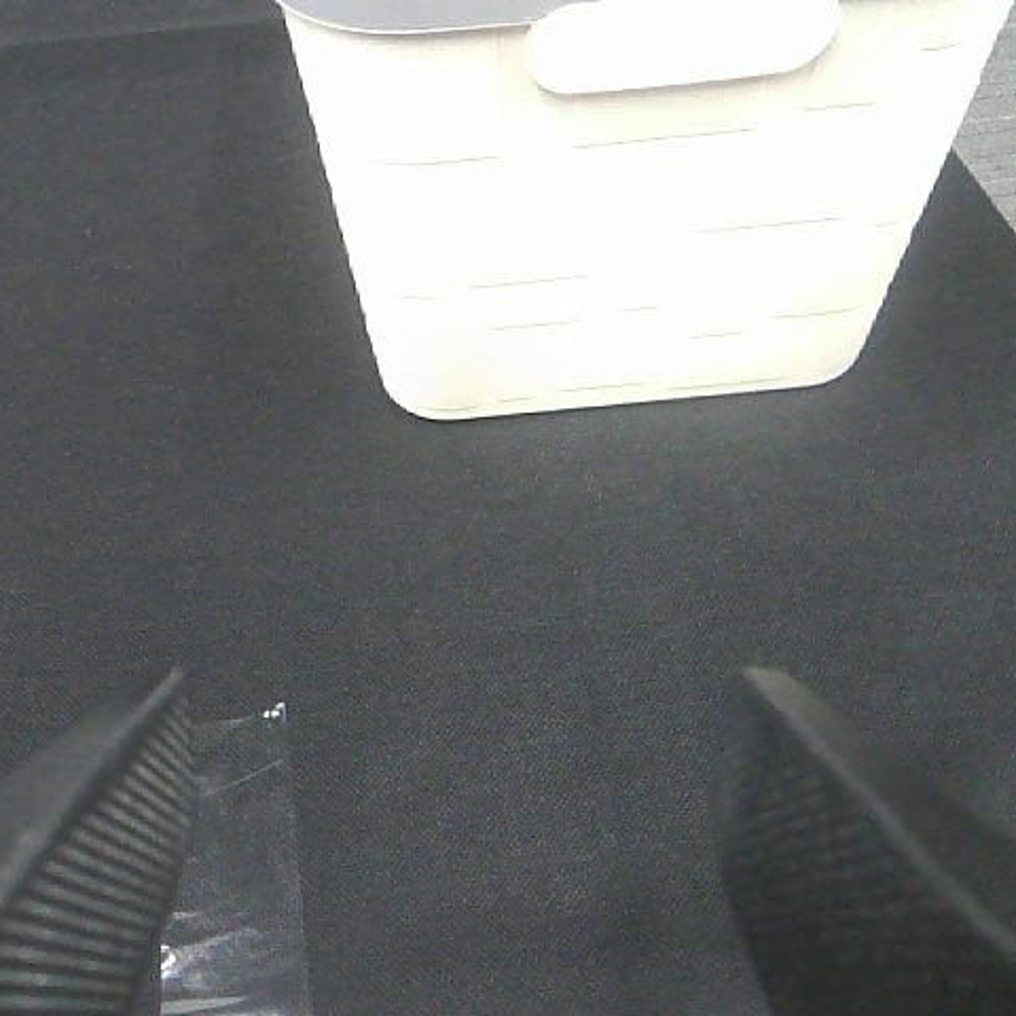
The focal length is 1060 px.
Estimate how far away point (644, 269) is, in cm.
39.4
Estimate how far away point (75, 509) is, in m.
0.444
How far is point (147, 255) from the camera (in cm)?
54.3
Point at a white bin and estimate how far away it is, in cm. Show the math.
Location: (621, 214)
Edge pixels: (335, 210), (921, 210)
Apparent size = 921 − 335 = 586 px
Actual size ≈ 21.0 cm
Distance = focal length × actual size / apparent size = 1060 × 21.0 / 586 = 38.0 cm
